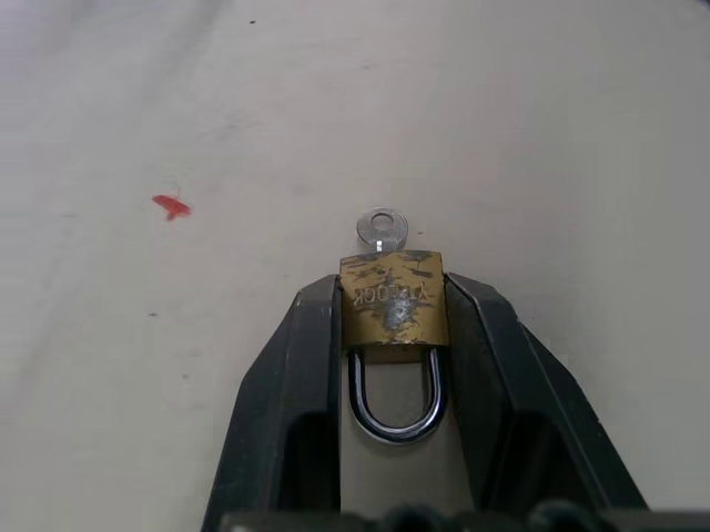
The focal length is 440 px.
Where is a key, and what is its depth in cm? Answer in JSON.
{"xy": [383, 232], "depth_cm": 10.5}
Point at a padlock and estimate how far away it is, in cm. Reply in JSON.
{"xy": [391, 311], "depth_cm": 9.0}
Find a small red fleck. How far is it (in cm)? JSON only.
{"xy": [172, 204], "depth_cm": 12.2}
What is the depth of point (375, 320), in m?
0.090
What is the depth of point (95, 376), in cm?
9.6
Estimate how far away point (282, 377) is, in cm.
6.4
